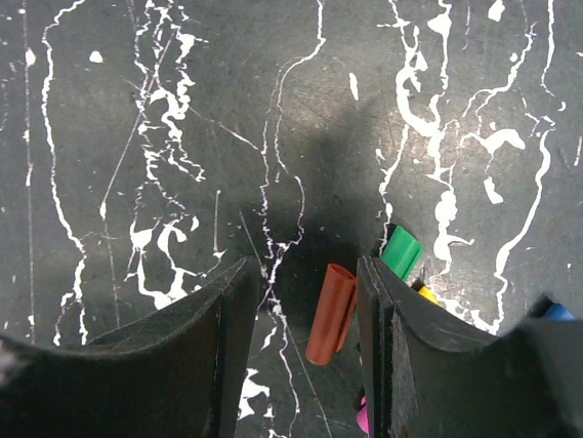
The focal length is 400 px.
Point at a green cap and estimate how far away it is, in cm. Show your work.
Pixel: (402, 252)
Endpoints: (386, 244), (416, 262)
Size in pixels = sqrt((416 - 386)^2 + (262 - 244)^2) = 35 px
Actual size ≈ 1.4 cm
Distance = focal length * actual size / size in pixels = 400 * 1.4 / 35 = 16.0 cm
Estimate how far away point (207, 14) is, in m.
0.153
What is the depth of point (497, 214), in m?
0.163
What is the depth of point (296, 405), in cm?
18.2
